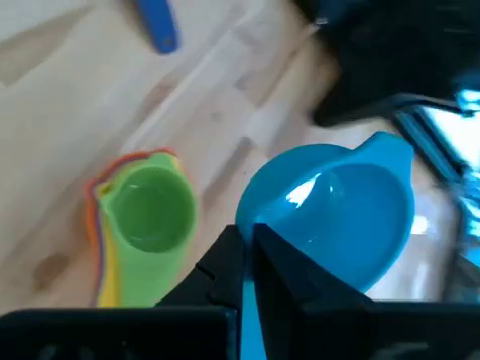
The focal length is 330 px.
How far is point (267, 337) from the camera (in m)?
0.080
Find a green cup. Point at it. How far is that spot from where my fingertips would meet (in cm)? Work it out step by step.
Where the fingertips would meet: pixel (247, 239), depth ~ 10.9 cm
Green cup: pixel (147, 201), depth ~ 25.4 cm
Ahead = object depth - fingertip depth = 25.4 - 10.9 = 14.5 cm
Right of the fingertips ~ -6.3 cm
Down from the fingertips ~ -0.5 cm
Distance = sqrt(ahead**2 + right**2 + down**2) = sqrt(14.5**2 + (-6.3)**2 + (-0.5)**2) = 15.8 cm
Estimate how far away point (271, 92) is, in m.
0.403
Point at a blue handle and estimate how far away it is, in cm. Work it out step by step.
Pixel: (159, 16)
Edges: (146, 29), (173, 17)
Size in the image = sqrt((173 - 146)**2 + (29 - 17)**2) = 30 px
Real size ~ 3.0 cm
Distance = focal length * real size / size in the image = 330 * 3.0 / 30 = 33.0 cm
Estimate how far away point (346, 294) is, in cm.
6.2
